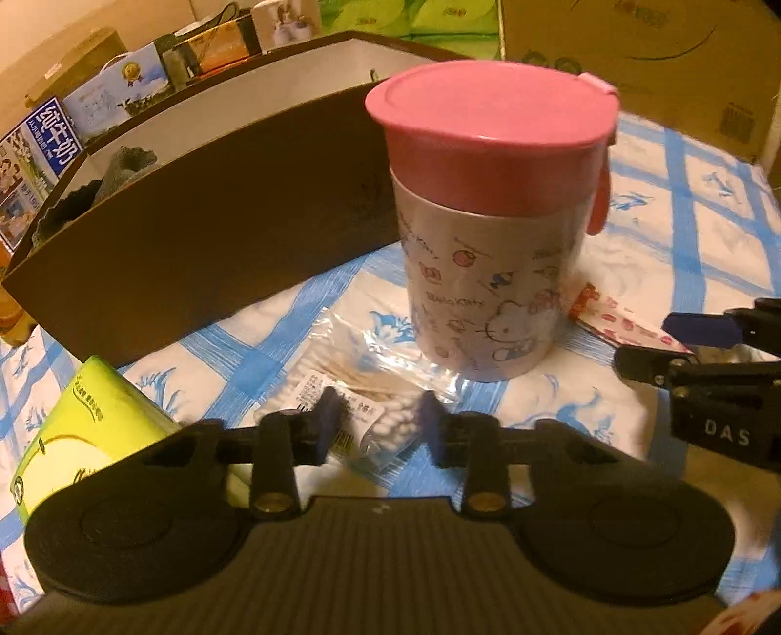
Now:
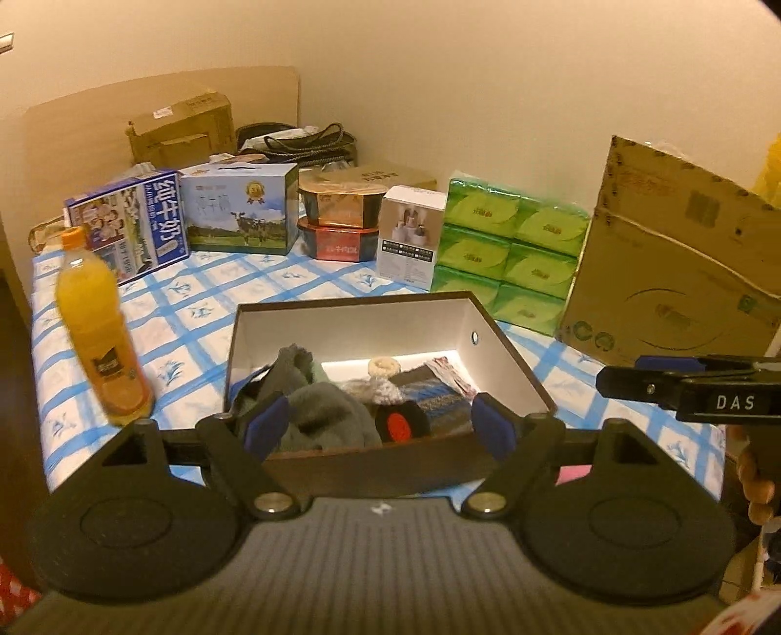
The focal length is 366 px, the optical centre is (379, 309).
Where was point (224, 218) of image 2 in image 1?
[113, 114]
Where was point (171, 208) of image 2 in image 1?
[60, 130]
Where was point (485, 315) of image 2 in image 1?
[371, 38]
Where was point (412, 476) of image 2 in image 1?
[260, 227]
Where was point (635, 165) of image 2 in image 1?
out of view
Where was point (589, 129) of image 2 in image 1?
out of view
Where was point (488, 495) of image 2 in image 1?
on the gripper
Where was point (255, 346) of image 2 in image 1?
hidden
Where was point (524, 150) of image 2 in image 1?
out of view
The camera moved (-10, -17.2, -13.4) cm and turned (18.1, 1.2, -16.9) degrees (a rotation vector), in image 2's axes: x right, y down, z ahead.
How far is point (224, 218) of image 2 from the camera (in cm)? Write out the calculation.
In image 1: (113, 114)
Lens distortion: too large to triangulate
Depth by eye ≈ 80.6 cm
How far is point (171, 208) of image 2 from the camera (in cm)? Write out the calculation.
In image 1: (60, 130)
Lens distortion: too large to triangulate
Depth by eye ≈ 73.5 cm
